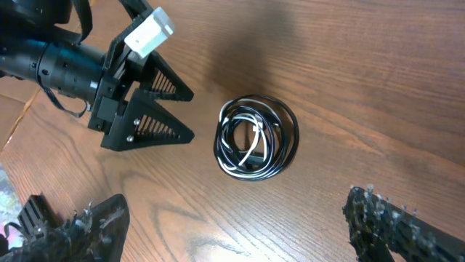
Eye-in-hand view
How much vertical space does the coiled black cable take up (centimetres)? 2.8cm
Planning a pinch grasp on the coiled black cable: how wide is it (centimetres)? 11.8cm
